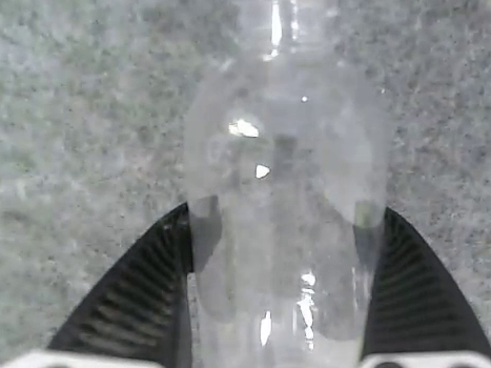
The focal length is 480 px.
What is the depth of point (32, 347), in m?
0.151
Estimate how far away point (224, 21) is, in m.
0.127
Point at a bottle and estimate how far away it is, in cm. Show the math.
Location: (286, 131)
Edge pixels: (186, 181), (385, 181)
Apparent size = 385 - 186 = 199 px
True size ~ 5.7 cm
Distance from the camera = focal length * true size / apparent size = 480 * 5.7 / 199 = 13.7 cm
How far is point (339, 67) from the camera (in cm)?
12.8
